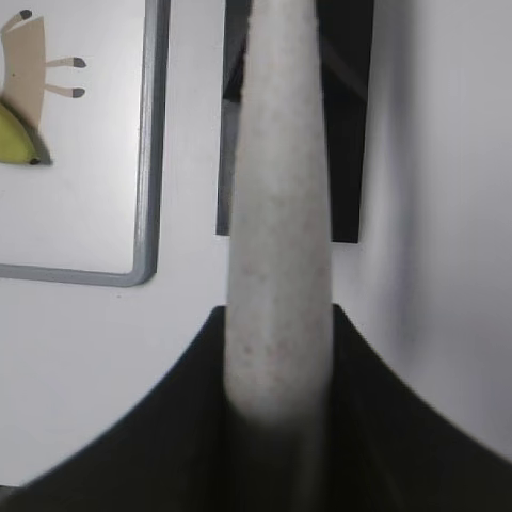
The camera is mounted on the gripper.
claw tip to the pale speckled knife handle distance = 4.2 cm
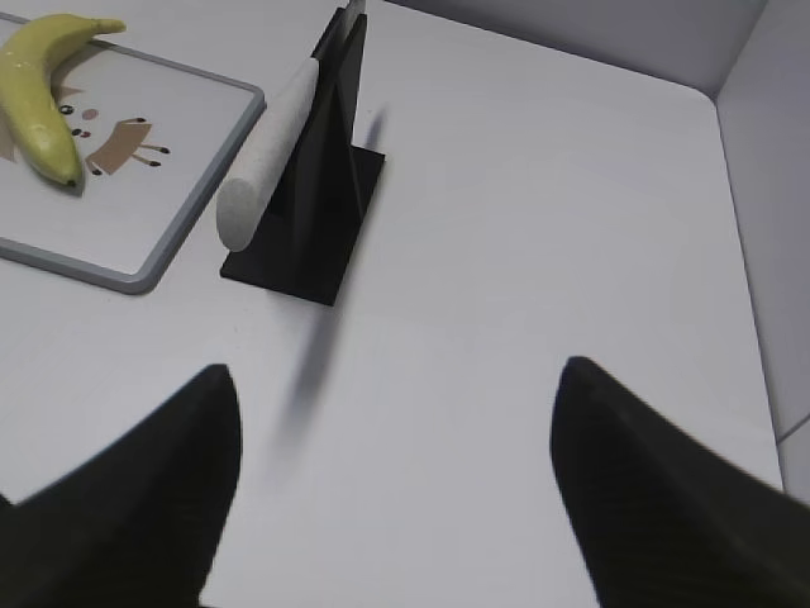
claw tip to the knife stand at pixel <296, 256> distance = 29.1 cm
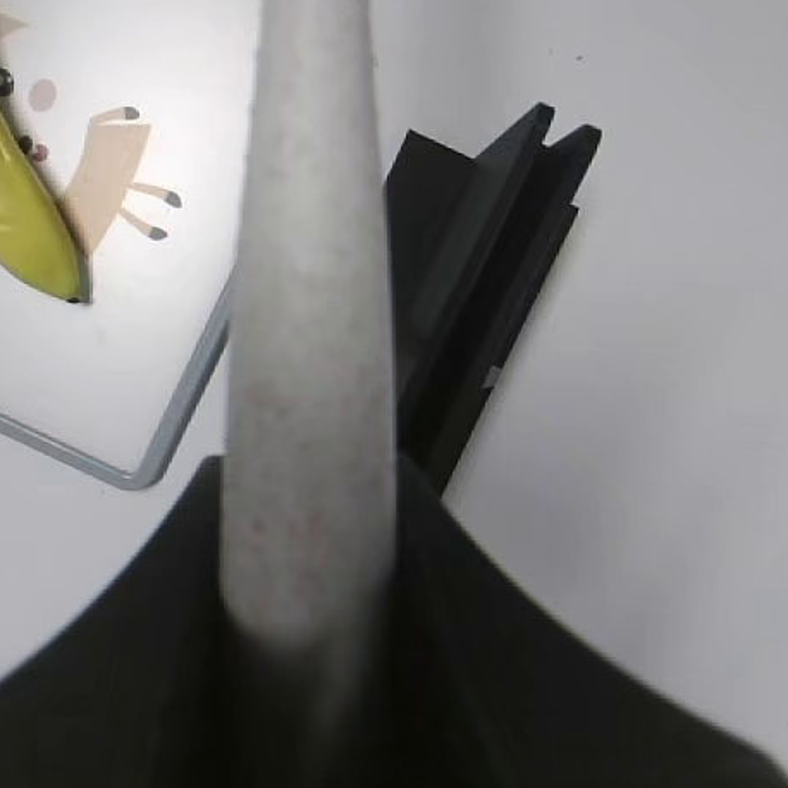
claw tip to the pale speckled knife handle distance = 5.5 cm
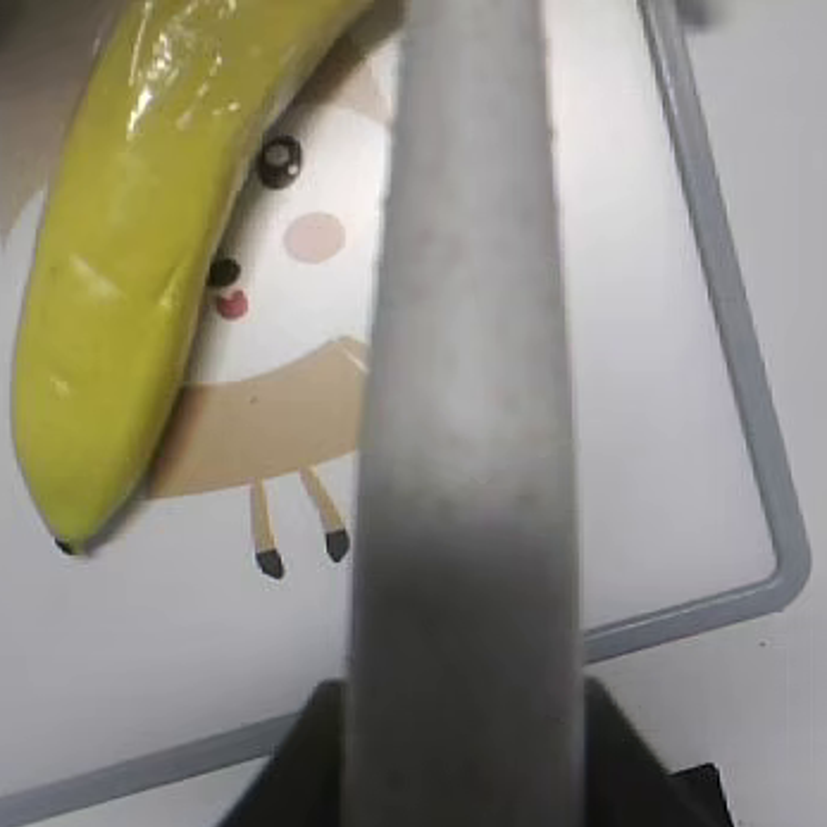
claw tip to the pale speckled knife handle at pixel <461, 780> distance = 4.4 cm
